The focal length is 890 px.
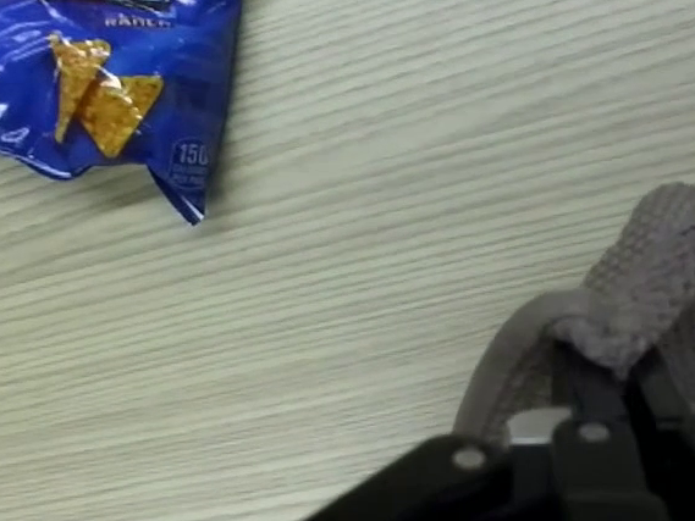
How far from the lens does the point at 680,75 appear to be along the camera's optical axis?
33.8 centimetres

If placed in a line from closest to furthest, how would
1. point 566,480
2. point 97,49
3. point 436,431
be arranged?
point 566,480, point 97,49, point 436,431

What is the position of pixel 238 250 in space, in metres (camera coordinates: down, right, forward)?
(-0.004, -0.044, 0.374)

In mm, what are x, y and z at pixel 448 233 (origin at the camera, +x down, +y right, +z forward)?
(-11, 41, 355)

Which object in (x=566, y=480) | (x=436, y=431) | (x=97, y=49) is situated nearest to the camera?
(x=566, y=480)

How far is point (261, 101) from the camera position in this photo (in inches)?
14.71

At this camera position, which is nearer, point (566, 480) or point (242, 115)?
point (566, 480)

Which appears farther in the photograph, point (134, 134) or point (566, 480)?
point (134, 134)

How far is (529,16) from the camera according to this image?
351 mm

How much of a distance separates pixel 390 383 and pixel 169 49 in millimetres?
153

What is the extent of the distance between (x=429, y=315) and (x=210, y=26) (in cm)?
14.1

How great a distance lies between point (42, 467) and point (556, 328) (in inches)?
11.52

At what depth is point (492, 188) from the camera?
0.352m

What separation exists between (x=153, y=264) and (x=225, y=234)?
0.033 meters

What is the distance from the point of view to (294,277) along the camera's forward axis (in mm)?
368

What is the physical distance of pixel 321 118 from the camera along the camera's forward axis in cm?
36.8

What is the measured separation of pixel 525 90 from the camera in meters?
0.351

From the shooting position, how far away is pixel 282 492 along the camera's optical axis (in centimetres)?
36.6

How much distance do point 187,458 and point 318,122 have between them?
14.8 cm

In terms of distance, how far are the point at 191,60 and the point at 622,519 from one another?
0.941 ft

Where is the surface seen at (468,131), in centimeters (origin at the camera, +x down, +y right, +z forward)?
(-5.2, 4.9, 35.5)

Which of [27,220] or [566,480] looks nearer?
[566,480]

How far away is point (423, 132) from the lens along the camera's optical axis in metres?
0.359
